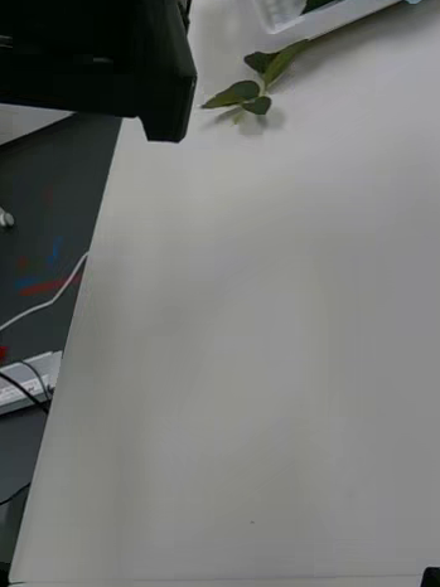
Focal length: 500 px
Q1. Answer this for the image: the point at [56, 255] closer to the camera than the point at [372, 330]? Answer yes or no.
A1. No

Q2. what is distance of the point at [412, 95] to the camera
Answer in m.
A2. Approximately 0.446 metres

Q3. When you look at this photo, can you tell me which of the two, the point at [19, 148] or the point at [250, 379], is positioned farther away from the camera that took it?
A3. The point at [19, 148]

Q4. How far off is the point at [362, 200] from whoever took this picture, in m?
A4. Approximately 0.388 metres

